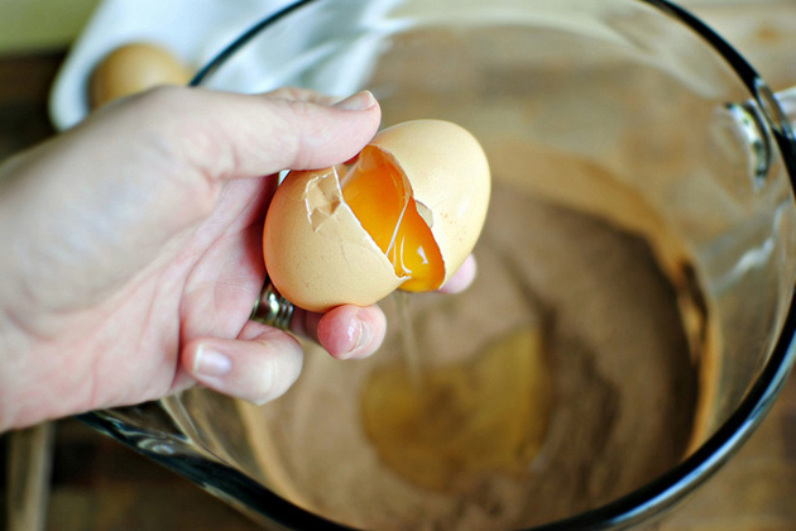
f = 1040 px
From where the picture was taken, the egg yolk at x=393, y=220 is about 25.9 cm away.
